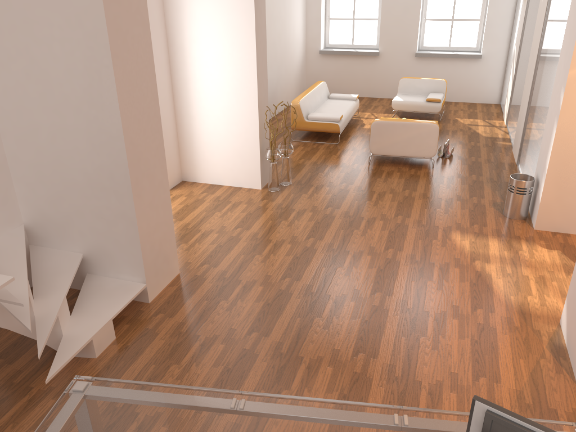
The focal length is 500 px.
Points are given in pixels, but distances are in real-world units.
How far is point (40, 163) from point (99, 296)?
44.2 inches

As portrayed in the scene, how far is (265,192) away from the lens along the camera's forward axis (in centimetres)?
626

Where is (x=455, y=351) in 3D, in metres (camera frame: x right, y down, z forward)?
(1.18, 0.96, 3.52)

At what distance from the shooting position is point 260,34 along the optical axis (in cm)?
568

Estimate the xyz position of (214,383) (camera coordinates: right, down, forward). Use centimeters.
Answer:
(-48, 110, 327)

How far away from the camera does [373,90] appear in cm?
1126

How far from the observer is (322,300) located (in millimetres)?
4113

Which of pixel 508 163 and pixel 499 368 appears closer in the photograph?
pixel 499 368

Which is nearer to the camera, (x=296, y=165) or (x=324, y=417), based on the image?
(x=324, y=417)

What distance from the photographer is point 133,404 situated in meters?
2.13

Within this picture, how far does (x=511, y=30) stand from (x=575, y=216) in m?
6.34

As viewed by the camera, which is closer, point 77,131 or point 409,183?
point 77,131

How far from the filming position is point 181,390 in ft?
7.20

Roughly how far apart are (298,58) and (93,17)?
8172 mm

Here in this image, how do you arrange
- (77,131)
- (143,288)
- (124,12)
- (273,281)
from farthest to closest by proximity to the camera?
(273,281), (143,288), (77,131), (124,12)

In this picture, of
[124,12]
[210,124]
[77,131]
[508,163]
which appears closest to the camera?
[124,12]

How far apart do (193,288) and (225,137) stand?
2478 mm

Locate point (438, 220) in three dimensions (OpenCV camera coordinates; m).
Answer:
(1.64, 0.05, 5.45)

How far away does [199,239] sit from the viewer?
511cm

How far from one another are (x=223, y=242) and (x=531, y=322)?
2.86 metres

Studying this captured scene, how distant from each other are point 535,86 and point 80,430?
644 cm

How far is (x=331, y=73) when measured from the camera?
1140cm

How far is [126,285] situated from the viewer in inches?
158
